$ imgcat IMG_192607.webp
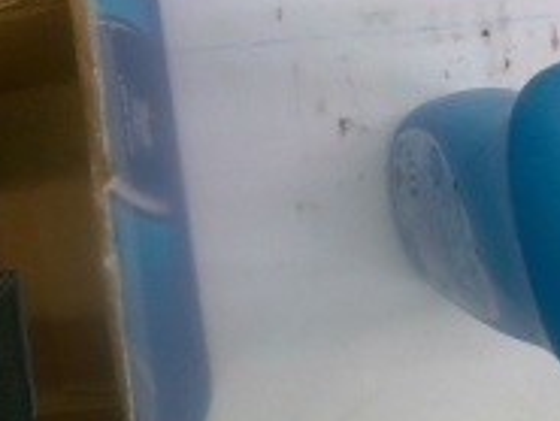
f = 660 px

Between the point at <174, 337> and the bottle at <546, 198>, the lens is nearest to the bottle at <546, 198>.
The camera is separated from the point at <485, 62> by 312 mm.
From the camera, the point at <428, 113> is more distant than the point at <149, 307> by 87 mm.
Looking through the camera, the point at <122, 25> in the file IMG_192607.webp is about 187 mm away.
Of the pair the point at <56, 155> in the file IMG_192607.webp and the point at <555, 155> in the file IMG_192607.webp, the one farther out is the point at <56, 155> in the file IMG_192607.webp.
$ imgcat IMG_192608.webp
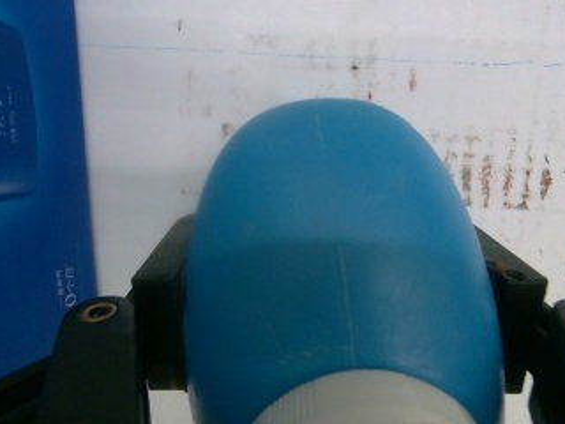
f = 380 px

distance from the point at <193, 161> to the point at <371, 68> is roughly 109 mm
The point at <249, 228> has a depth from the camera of 74 mm.
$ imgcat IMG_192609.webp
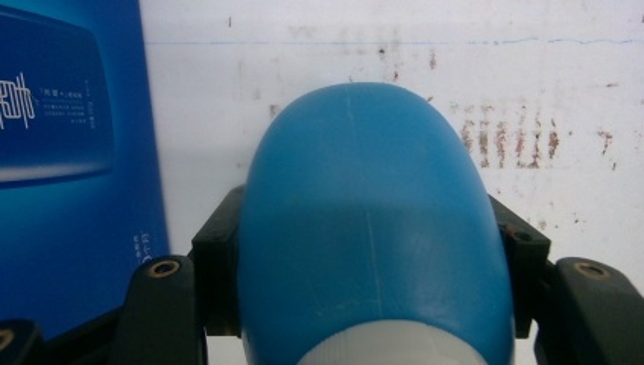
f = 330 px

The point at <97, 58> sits 160 mm from the camera.
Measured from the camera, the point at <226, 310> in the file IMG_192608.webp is 69 mm away.
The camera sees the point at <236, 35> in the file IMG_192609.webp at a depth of 201 mm.
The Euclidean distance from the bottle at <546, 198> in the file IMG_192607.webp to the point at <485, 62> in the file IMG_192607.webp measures 173 mm.
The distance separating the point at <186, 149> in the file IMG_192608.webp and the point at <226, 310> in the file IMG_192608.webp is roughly 159 mm.
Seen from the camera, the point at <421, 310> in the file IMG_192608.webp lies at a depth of 64 mm.
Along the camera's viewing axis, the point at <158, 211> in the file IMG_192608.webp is 220 mm out.
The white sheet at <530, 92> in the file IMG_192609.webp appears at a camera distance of 206 mm.
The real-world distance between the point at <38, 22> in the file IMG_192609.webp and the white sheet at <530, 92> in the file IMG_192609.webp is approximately 254 mm.
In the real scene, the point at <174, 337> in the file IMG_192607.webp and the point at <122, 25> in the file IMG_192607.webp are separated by 100 mm, point to point.
